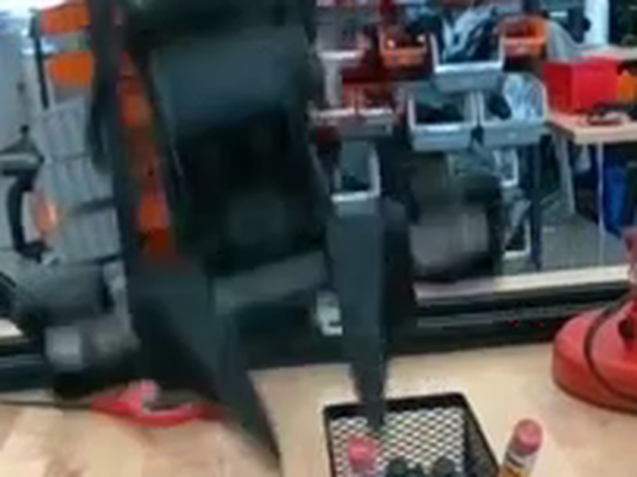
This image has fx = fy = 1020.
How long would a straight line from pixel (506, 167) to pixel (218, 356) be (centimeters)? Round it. 192 cm
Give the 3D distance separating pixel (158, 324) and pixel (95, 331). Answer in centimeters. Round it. Around 3 cm, point to point.
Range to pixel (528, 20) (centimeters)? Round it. Approximately 226 cm.
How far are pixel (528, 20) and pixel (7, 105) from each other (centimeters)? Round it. 361 cm or so.
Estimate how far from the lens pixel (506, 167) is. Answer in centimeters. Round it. Pixel (506, 167) sits about 222 cm away.
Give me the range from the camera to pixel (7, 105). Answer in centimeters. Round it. Somewhere near 523 cm.
